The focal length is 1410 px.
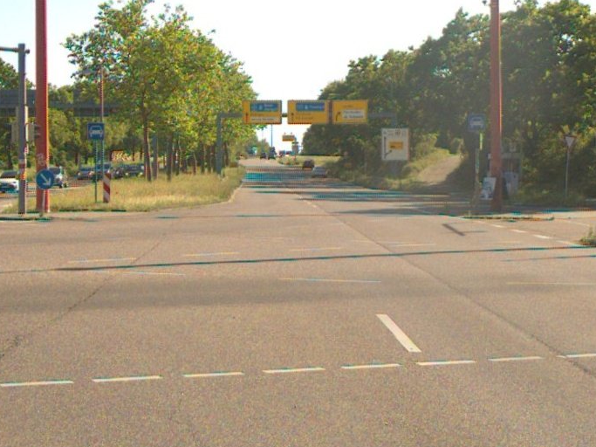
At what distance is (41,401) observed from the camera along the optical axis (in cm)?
958

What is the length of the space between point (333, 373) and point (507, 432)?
104 inches

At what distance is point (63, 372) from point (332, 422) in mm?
2887

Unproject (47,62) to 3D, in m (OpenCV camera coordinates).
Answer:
(-8.52, -5.23, 47.53)

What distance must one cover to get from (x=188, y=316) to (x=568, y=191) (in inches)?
2098

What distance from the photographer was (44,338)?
42.9 ft

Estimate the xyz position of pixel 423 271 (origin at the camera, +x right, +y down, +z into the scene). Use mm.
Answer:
(1929, 695, 21816)

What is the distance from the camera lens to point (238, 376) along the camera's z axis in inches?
432

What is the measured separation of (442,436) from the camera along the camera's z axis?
855cm

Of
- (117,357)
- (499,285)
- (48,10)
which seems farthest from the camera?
(48,10)

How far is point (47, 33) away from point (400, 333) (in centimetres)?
3573

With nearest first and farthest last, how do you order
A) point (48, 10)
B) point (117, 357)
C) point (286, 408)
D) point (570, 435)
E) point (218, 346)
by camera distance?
point (570, 435), point (286, 408), point (117, 357), point (218, 346), point (48, 10)

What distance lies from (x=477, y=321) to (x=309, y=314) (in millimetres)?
1804

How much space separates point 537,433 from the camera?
8.64 metres

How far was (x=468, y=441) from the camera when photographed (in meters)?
8.32

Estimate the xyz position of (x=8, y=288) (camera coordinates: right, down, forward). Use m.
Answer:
(-3.72, 0.80, 18.02)

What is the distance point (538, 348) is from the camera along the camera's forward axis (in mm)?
12664

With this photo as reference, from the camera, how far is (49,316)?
14849 mm

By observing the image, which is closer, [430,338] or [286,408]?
[286,408]

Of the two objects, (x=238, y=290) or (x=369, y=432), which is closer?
(x=369, y=432)

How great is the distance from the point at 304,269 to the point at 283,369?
1076 centimetres

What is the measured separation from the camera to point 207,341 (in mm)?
12907

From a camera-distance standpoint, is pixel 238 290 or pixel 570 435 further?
pixel 238 290
